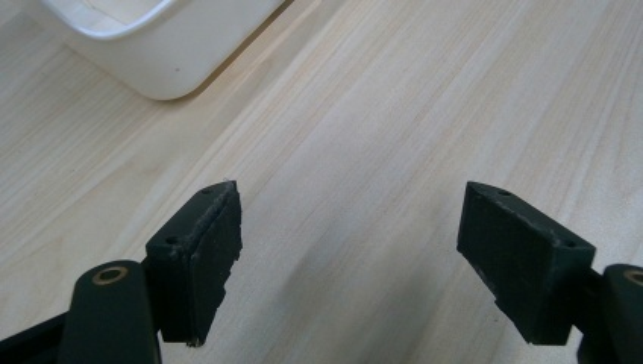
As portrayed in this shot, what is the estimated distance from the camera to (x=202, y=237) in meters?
0.075

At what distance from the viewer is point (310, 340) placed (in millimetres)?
119

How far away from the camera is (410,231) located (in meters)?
0.130

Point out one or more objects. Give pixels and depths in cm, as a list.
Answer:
- tray (163,52): 14.2 cm

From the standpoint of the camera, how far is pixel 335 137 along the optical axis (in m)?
0.153

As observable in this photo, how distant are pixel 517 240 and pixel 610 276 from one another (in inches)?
0.63

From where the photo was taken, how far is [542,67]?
153 millimetres

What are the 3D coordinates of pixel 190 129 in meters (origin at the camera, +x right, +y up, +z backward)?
(-0.067, 0.027, -0.167)

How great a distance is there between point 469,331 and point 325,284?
5.3 cm

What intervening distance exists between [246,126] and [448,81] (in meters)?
0.100

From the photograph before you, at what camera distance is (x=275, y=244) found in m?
0.136

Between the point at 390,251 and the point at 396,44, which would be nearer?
the point at 390,251

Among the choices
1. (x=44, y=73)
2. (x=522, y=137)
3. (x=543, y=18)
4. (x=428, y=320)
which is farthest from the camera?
(x=44, y=73)

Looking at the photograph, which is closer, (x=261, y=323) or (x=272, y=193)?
(x=261, y=323)

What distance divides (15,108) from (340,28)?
0.196 meters

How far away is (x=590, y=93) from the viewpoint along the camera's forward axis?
0.143 metres

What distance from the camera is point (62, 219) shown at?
156mm

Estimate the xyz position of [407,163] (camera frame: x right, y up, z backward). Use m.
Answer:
(0.037, 0.008, -0.143)
